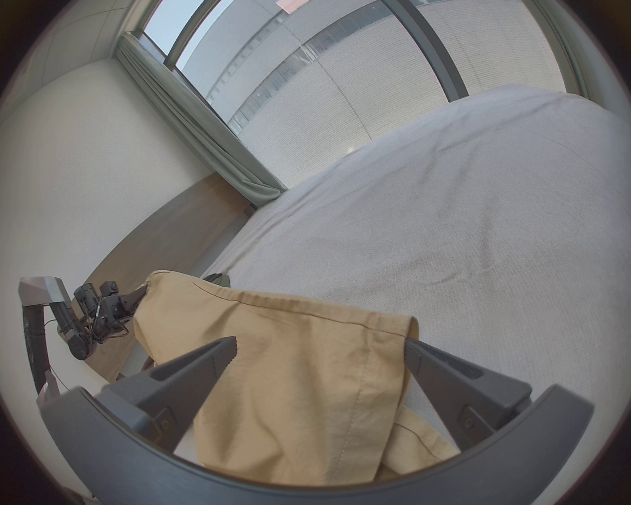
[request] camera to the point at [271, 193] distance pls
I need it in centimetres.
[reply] 120.5 cm
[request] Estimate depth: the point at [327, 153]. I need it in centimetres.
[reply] 107.4 cm
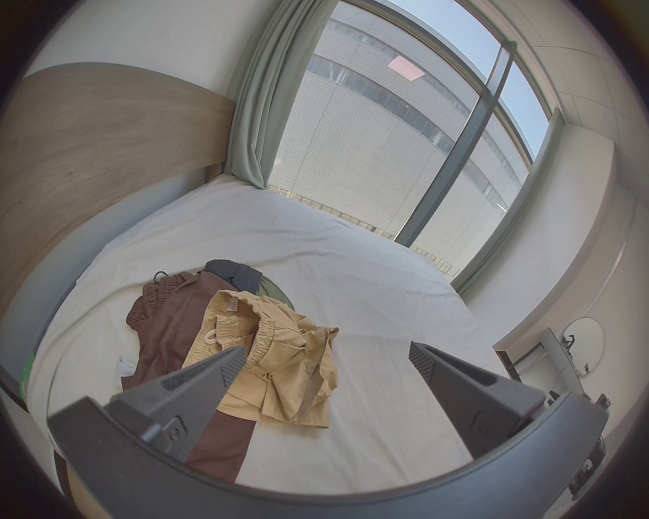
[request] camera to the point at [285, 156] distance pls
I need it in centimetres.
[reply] 111.7 cm
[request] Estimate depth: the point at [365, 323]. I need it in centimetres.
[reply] 54.5 cm
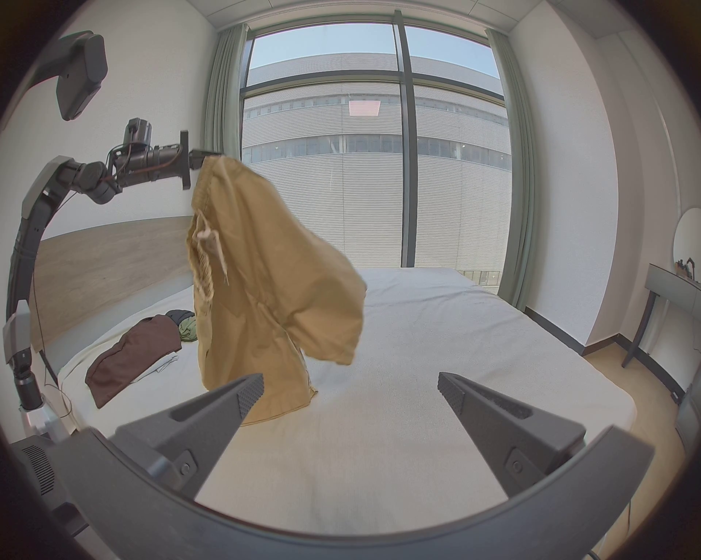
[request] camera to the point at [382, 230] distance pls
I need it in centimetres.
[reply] 152.1 cm
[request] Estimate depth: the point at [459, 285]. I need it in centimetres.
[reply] 103.7 cm
